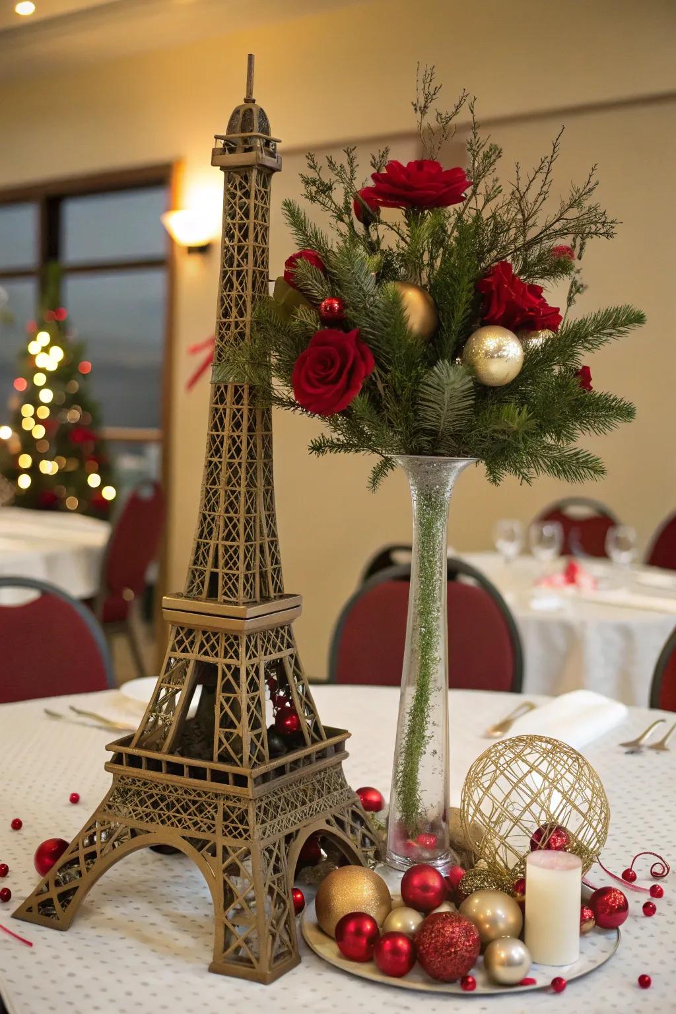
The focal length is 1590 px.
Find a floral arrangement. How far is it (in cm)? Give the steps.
Location: (440, 311)
Edge pixels: (288, 223), (632, 406)
Span in pixels = √((632 - 288)² + (406 - 223)²) = 390 px
True span ≈ 36.5 cm
Depth = focal length · true span / span in pixels = 1590 · 36.5 / 390 = 148.8 cm
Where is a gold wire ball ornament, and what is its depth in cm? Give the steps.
Location: (533, 802)
Edge pixels: (460, 803), (607, 801)
Span in pixels = √((607 - 460)² + (803 - 801)²) = 147 px
True span ≈ 14.0 cm
Depth = focal length · true span / span in pixels = 1590 · 14.0 / 147 = 151.4 cm
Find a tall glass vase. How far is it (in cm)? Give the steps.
Location: (426, 677)
Edge pixels: (416, 860), (432, 459)
Span in pixels = √((432 - 416)² + (860 - 459)²) = 401 px
True span ≈ 39.1 cm
Depth = focal length · true span / span in pixels = 1590 · 39.1 / 401 = 155.0 cm
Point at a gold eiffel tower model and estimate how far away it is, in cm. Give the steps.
Location: (227, 660)
Edge pixels: (213, 966), (248, 64)
Span in pixels = √((248 - 213)² + (966 - 64)²) = 903 px
True span ≈ 86.4 cm
Depth = focal length · true span / span in pixels = 1590 · 86.4 / 903 = 152.1 cm
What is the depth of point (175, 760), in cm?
148.7
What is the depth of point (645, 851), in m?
1.654
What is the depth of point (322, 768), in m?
1.561
